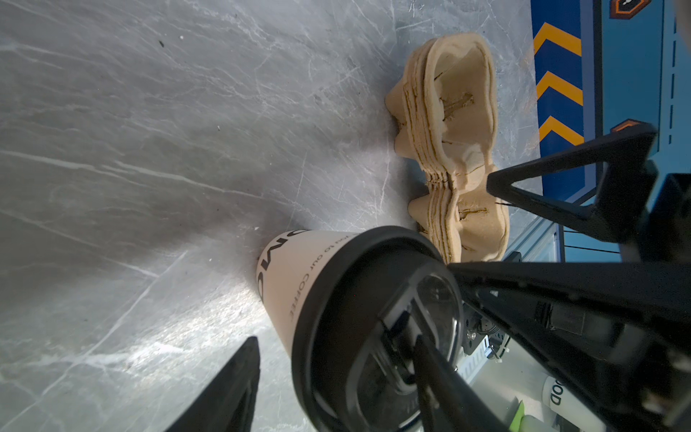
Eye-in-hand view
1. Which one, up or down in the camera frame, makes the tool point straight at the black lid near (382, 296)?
up
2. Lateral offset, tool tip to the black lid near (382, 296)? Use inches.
right 0.6
